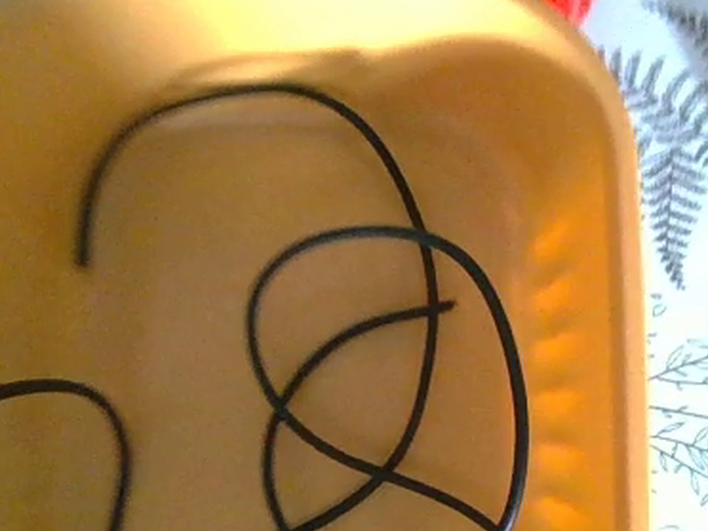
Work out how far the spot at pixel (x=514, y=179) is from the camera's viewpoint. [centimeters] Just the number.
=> 22.4
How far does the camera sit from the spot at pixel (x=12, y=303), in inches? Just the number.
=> 7.7
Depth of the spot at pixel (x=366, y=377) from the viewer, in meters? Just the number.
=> 0.220
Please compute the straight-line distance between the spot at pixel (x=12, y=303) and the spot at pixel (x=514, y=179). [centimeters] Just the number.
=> 14.2
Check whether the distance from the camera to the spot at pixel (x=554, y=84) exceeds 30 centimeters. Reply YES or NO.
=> NO
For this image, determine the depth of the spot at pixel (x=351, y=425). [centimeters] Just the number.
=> 21.8
